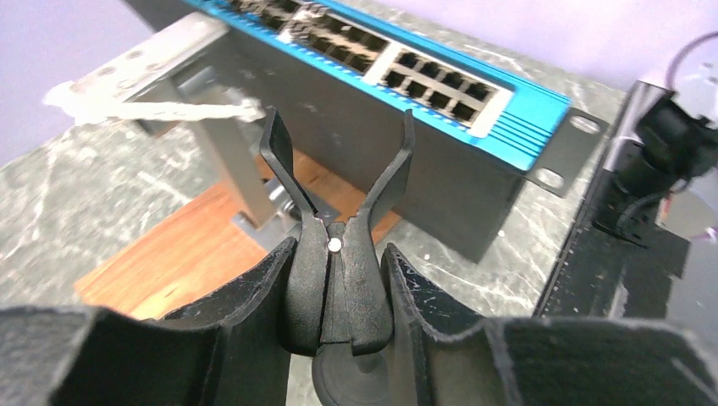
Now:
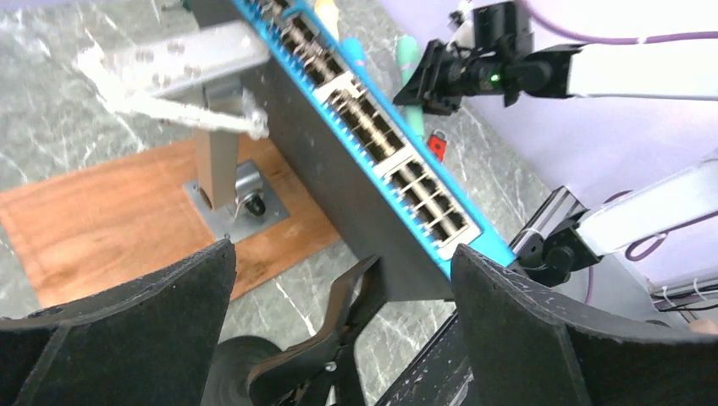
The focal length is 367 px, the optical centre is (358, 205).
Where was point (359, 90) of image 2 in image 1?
[318, 12]
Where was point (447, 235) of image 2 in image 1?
[473, 111]
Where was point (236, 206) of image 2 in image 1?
[281, 219]
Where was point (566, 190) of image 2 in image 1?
[645, 84]
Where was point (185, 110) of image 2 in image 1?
[162, 106]
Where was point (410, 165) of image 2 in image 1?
[403, 60]
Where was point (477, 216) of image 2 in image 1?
[502, 78]
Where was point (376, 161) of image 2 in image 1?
[362, 73]
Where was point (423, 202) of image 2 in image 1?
[432, 89]
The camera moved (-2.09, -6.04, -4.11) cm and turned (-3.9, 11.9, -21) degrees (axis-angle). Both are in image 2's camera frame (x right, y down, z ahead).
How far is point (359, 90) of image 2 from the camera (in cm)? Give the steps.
In image 1: (318, 12)
Lens distortion: small
Corrected for the turn = (318, 12) rotated by (3.9, -11.9, 21) degrees = (320, -42)
Shift in y = -42 − 90 = -132 px
Pixels from centre = -42 − 205 = -247 px
Depth = (focal length × move down − pixels from centre × move ahead) / shift = (367 × (-6.04) − (-247) × (-4.11)) / (-132) = (-2216.68 − 1015.17) / (-132) = -3231.85 / (-132) = 24.5 cm
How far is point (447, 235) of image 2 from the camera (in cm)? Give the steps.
In image 1: (473, 111)
Lens distortion: small
Corrected for the turn = (473, 111) rotated by (3.9, -11.9, 21) degrees = (425, 123)
Shift in y = 123 − 235 = -112 px
Pixels from centre = 123 − 205 = -82 px
Depth = (focal length × move down − pixels from centre × move ahead) / shift = (367 × (-6.04) − (-82) × (-4.11)) / (-112) = (-2216.68 − 337.02) / (-112) = -2553.7 / (-112) = 22.8 cm
